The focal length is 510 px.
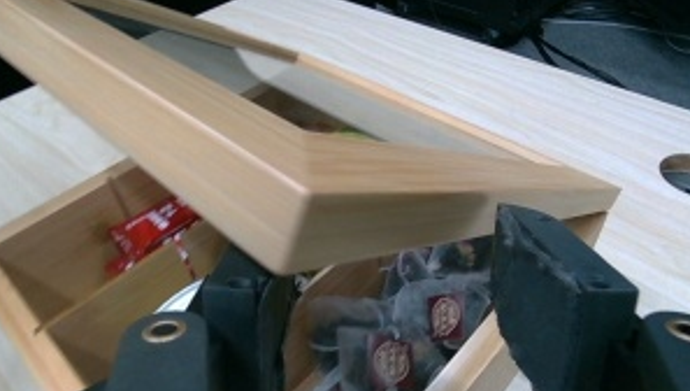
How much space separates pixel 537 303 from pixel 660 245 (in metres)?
0.300

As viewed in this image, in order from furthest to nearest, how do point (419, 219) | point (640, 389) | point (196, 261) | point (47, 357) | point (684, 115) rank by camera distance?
1. point (684, 115)
2. point (196, 261)
3. point (47, 357)
4. point (419, 219)
5. point (640, 389)

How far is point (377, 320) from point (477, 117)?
0.855 feet

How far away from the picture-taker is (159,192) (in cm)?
31.0

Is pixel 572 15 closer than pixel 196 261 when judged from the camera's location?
No

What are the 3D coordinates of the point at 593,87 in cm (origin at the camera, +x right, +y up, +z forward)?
(22.8, 9.9, 46.1)

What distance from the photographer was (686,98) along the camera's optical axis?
152.0 centimetres

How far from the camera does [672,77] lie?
161.0 centimetres

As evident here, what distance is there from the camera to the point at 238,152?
0.243ft

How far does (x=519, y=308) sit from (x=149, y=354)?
0.057 meters

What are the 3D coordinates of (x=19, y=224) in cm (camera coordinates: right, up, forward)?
(-16.9, -1.5, 26.2)

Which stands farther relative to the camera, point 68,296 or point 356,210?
point 68,296

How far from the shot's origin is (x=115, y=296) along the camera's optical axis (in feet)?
0.764

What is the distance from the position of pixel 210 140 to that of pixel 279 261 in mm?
22

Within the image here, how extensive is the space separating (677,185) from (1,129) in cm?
57.6

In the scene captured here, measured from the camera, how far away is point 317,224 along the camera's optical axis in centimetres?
7.2

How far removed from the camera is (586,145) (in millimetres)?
398

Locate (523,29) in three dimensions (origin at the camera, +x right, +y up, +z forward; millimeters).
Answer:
(627, 581, 1772)

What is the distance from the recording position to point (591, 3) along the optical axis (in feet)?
6.630

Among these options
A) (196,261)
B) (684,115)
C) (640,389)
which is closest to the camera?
(640,389)

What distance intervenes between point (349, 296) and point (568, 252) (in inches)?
6.99

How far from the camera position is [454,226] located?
103mm

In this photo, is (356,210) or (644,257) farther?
(644,257)
